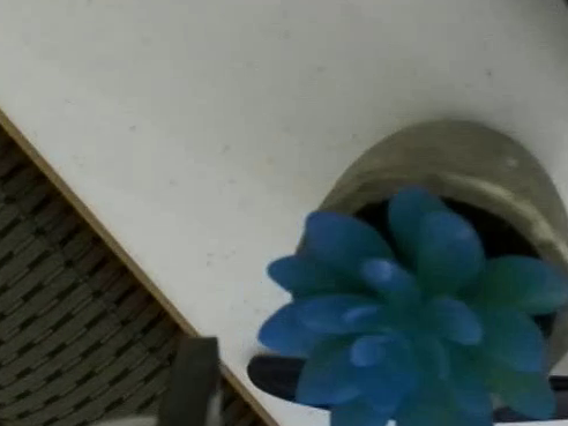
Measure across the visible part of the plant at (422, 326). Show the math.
Physical span ≈ 5.4 cm
Edges: (282, 305), (547, 345)
Span in pixels = √((547 − 282)² + (345 − 305)²) = 268 px
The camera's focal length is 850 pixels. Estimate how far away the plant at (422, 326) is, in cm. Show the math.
Depth = focal length × physical span / span in pixels = 850 × 5.4 / 268 = 17.1 cm
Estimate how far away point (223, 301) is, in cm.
26.7
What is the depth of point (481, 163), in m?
0.182
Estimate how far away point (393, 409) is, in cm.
17.6
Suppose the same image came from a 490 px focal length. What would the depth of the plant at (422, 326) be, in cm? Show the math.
Depth = focal length × physical span / span in pixels = 490 × 5.4 / 268 = 9.9 cm
